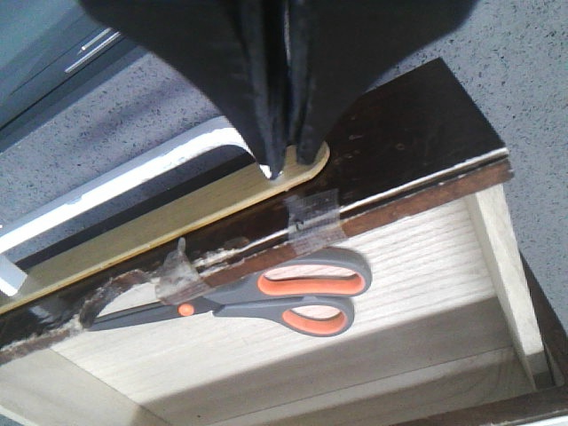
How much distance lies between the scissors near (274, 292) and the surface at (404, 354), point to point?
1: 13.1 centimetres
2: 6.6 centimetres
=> 1: 13.1 centimetres
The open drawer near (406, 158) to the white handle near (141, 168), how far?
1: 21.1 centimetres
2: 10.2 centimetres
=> 2: 10.2 centimetres
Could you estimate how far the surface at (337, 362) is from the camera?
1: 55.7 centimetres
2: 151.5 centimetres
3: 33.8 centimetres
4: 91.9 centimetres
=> 3: 33.8 centimetres
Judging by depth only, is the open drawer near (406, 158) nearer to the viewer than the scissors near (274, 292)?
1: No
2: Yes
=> 2: Yes
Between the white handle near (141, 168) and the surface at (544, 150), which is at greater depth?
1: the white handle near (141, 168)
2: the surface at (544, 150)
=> 2: the surface at (544, 150)
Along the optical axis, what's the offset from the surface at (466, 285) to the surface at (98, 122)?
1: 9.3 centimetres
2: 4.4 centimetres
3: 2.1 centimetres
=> 2: 4.4 centimetres
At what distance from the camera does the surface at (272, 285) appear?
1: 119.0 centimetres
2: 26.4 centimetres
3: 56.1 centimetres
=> 2: 26.4 centimetres
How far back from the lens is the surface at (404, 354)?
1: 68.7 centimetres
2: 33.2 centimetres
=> 2: 33.2 centimetres
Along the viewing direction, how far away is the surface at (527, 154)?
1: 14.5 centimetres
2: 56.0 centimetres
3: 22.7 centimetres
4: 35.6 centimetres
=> 4: 35.6 centimetres
